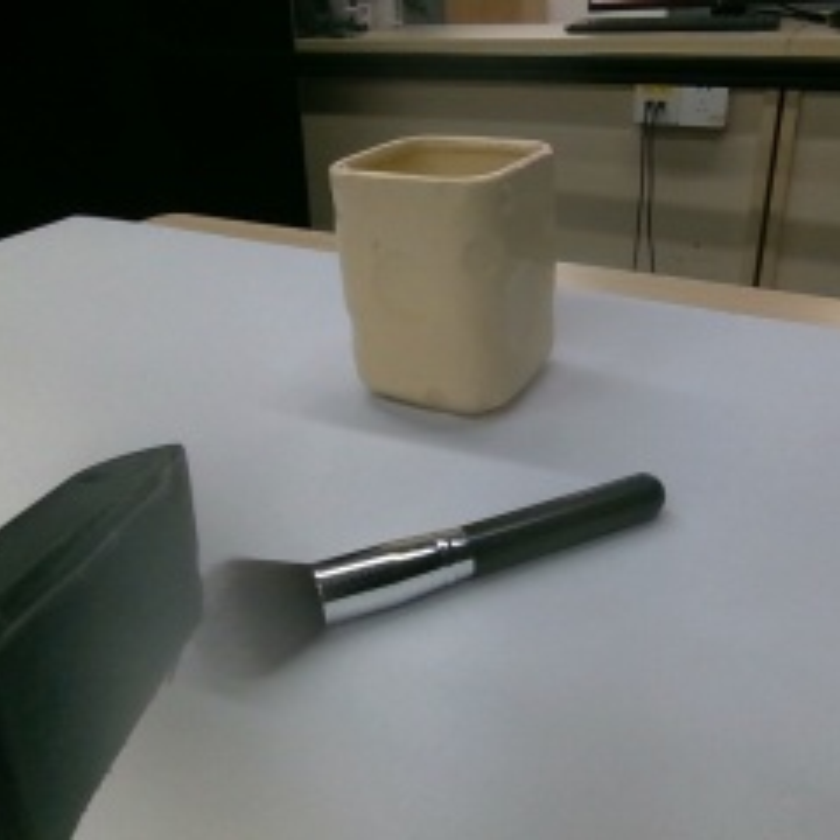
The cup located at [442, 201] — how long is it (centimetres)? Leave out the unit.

13.2

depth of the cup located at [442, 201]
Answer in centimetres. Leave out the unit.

29.6

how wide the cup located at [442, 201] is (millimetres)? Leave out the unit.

94

